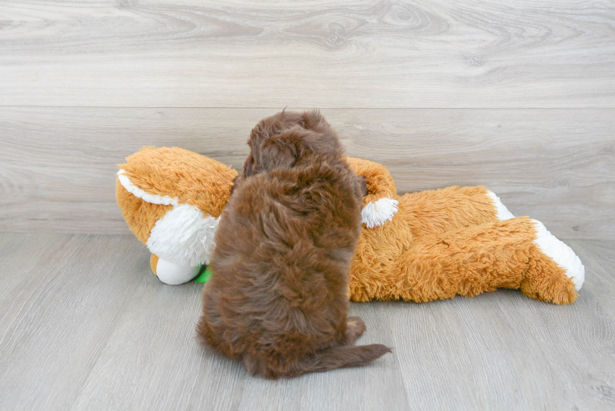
how long the plush fox toy in real life
[centimeters] A rough figure will do.
50 cm
Say the depth of the plush fox toy. [centimeters] A rough figure will do.
62 cm
